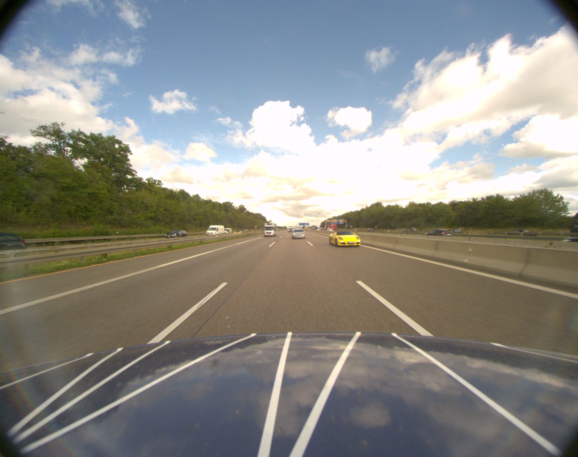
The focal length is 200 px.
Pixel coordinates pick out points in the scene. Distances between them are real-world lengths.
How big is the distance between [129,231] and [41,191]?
932 cm

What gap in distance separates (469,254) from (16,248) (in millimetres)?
23390

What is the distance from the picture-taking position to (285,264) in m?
9.33

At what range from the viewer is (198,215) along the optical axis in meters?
58.3

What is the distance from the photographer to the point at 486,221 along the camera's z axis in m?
50.2

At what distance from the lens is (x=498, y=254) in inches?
251

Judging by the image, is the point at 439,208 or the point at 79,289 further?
the point at 439,208

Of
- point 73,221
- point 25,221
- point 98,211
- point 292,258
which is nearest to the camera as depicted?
point 292,258

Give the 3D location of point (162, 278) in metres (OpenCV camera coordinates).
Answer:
(-4.58, 1.70, 7.27)

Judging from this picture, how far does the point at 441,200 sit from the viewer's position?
6881 centimetres

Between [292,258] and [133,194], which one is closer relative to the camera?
[292,258]

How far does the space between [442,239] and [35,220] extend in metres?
36.9

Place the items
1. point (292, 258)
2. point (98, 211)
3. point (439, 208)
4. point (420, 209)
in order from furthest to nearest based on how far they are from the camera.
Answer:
point (420, 209) → point (439, 208) → point (98, 211) → point (292, 258)

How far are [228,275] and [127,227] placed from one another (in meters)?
34.0

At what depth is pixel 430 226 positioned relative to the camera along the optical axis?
231ft

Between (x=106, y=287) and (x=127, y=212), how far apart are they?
35.1 metres

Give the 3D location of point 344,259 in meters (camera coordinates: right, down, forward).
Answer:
(2.72, 1.44, 10.14)

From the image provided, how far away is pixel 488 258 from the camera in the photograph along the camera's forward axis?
6721 mm

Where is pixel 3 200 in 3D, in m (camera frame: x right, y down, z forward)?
(-27.87, -2.95, 19.77)

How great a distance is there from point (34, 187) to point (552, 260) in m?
40.1

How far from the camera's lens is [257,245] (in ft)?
65.6

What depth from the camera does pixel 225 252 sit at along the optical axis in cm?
1475

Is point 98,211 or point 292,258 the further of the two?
point 98,211
